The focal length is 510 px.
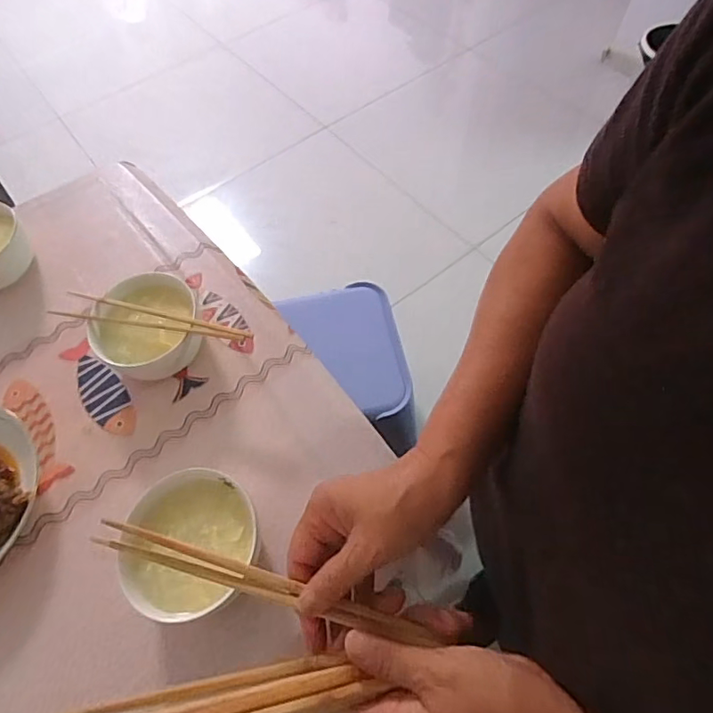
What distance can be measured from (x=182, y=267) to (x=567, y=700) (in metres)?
0.607

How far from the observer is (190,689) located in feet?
1.013

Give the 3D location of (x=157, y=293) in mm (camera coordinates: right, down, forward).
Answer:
(-241, -78, 604)

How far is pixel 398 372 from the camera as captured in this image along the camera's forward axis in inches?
36.66

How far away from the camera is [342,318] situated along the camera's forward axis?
0.974m

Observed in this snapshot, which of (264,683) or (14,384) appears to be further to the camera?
(14,384)

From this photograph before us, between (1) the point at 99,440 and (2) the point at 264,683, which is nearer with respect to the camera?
(2) the point at 264,683

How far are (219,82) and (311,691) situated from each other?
2.103 m

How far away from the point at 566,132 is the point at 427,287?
1228 mm

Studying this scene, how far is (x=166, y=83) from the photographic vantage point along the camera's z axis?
1.838 metres

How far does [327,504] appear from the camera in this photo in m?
0.328

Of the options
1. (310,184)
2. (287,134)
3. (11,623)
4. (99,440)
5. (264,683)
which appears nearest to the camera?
(264,683)

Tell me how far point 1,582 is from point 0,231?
42.3 centimetres

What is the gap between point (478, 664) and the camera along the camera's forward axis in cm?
29.4

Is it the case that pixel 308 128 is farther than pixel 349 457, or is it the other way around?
pixel 308 128

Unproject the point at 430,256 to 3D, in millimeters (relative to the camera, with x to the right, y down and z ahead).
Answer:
(228, -317, 1573)

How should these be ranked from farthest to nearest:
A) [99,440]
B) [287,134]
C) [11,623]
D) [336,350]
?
[287,134], [336,350], [99,440], [11,623]

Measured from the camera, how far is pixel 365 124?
189.7cm

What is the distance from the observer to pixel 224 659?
48.6 centimetres

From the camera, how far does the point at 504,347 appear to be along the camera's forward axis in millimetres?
342

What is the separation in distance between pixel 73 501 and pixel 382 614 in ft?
1.250

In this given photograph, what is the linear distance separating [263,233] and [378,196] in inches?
15.65

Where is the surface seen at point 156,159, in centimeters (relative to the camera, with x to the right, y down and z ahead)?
(-78.1, -77.1, 189.7)
